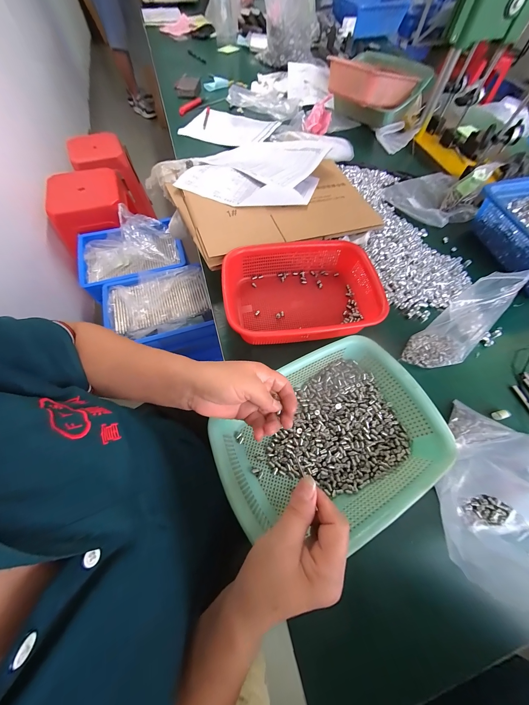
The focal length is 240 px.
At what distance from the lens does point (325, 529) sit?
0.649ft

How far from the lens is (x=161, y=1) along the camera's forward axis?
4.111ft

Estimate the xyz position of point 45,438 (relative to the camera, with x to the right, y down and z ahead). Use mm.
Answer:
(-154, 60, 166)

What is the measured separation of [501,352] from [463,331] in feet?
0.28

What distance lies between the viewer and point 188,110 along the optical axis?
827 millimetres

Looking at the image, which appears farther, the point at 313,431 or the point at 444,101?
the point at 444,101

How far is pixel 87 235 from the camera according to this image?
1028mm

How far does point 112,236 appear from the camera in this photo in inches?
39.41

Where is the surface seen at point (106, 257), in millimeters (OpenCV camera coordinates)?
(-629, -377, 940)

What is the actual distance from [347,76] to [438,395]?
37.38 inches

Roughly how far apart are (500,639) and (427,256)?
2.121 feet

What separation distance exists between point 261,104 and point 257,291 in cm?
78.4

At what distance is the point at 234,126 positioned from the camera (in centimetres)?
82.4

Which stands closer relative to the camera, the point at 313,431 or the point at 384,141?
the point at 313,431

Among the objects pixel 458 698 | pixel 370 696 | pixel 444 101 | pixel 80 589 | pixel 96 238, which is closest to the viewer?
pixel 80 589

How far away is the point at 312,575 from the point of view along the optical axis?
181 mm

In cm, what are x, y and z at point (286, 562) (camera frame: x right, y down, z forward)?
(1.8, 16.7, 18.8)

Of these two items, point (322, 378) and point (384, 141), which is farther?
point (384, 141)

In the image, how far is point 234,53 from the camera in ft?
3.54

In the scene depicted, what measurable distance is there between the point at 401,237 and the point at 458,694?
794mm

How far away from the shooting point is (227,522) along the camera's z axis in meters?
0.33

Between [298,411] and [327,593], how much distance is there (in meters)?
0.23

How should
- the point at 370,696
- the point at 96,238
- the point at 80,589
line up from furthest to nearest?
1. the point at 96,238
2. the point at 370,696
3. the point at 80,589
